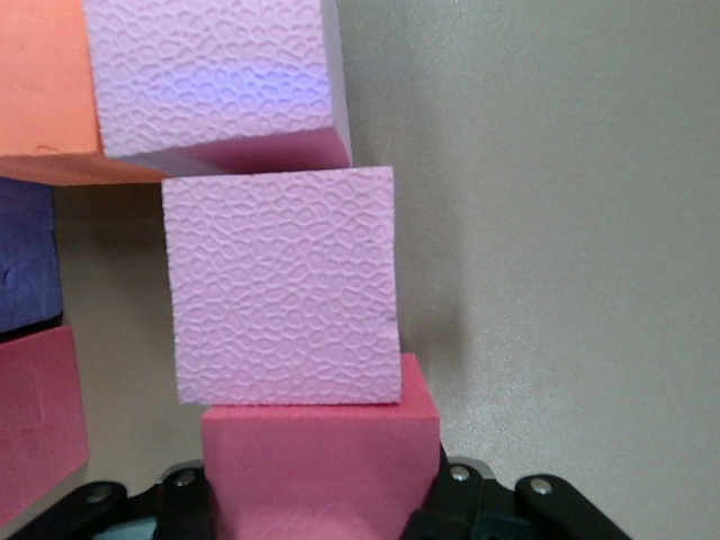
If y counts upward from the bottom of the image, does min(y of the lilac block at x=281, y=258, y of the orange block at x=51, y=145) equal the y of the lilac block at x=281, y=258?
Yes
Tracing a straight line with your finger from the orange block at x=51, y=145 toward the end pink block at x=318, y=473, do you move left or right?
Right
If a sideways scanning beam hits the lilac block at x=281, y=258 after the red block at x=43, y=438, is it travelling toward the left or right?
Right
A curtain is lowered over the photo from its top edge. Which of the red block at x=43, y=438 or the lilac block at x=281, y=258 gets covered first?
The lilac block
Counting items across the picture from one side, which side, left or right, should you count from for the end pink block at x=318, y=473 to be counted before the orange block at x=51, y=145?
Right
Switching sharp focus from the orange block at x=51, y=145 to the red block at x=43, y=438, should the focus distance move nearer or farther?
Farther
